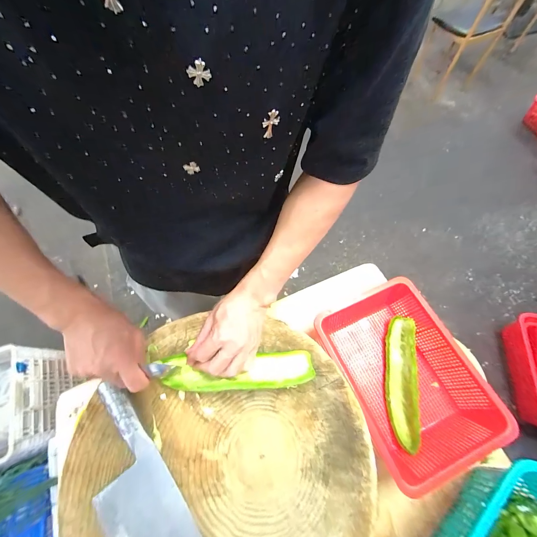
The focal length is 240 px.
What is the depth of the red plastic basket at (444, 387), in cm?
47.0
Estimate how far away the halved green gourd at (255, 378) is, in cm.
35.7
